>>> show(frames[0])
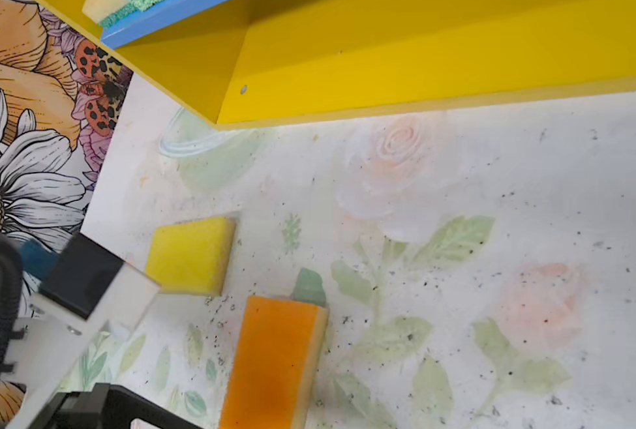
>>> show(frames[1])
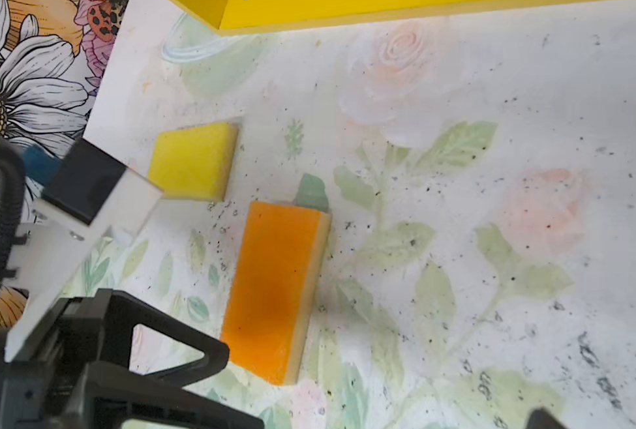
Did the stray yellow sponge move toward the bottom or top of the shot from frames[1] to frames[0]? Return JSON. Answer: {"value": "bottom"}
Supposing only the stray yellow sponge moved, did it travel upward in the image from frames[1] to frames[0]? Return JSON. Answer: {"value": "no"}
